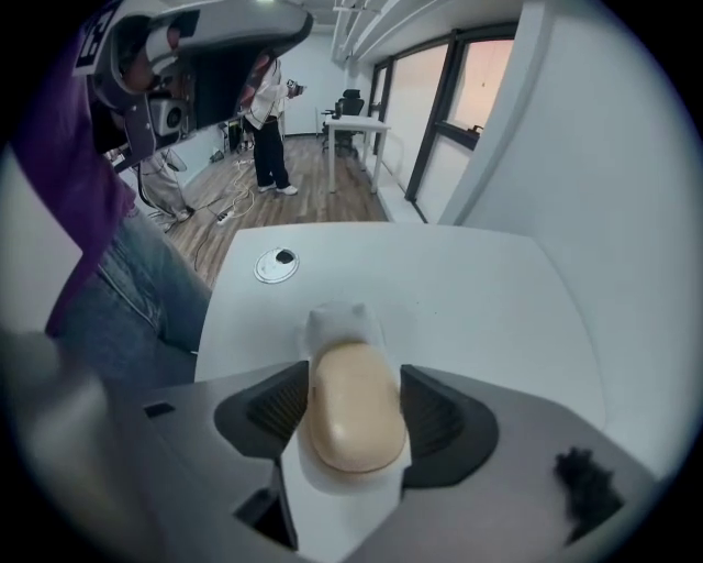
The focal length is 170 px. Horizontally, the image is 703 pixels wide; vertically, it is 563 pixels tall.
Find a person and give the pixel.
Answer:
(268, 122)

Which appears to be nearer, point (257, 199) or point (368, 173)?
point (257, 199)

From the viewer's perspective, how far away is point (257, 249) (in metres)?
0.264

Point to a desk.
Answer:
[358, 122]

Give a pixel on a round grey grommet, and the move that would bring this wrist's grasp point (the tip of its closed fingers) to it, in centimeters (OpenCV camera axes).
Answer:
(275,266), offset (-11.8, -7.6, 14.1)

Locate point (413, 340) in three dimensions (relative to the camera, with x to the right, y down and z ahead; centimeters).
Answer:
(7.6, 7.6, 20.0)

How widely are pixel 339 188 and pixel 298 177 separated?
2.271 ft

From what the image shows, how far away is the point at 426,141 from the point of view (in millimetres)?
1191

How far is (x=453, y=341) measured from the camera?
0.201 meters

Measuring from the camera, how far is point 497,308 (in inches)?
9.31

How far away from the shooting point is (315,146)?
2.887 meters

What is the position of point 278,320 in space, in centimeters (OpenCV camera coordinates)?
(-9.9, 5.1, 20.2)

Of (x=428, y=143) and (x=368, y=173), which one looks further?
(x=368, y=173)

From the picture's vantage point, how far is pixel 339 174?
213.5 centimetres

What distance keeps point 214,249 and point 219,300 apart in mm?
1586

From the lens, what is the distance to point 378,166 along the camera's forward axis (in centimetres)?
163.9

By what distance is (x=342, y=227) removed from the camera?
30.7 centimetres

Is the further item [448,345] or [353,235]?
[353,235]

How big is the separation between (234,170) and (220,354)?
3557mm

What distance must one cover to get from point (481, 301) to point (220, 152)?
17.012 feet

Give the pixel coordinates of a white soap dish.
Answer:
(337, 324)
